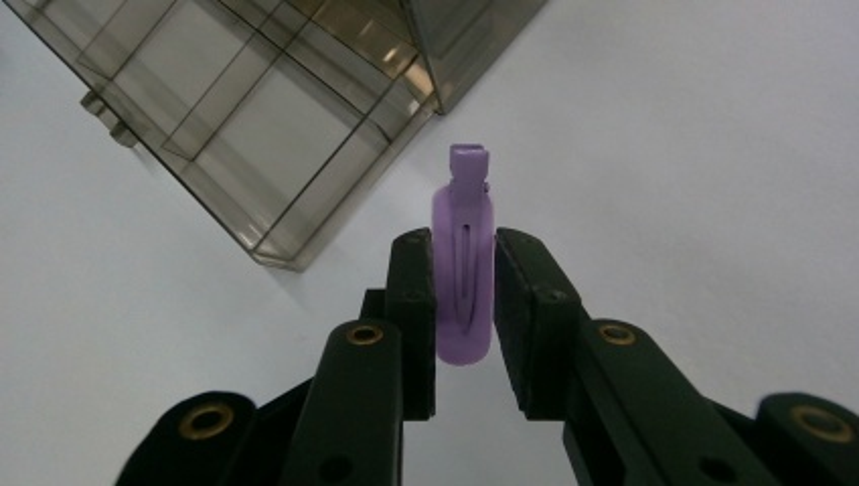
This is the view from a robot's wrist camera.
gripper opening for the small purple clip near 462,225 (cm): 1.2
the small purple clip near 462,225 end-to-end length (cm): 4.6
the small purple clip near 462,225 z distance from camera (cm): 9.0
